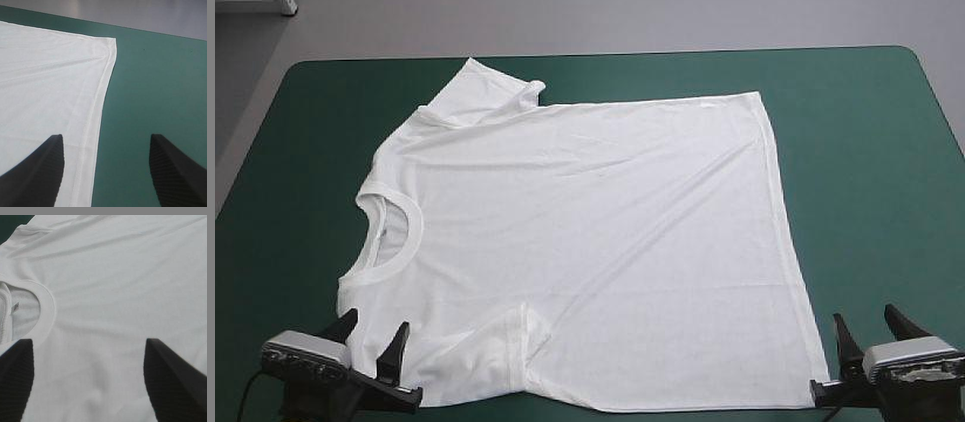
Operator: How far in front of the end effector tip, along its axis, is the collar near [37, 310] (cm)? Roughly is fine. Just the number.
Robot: 21
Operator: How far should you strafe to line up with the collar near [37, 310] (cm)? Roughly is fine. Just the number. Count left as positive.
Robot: +7
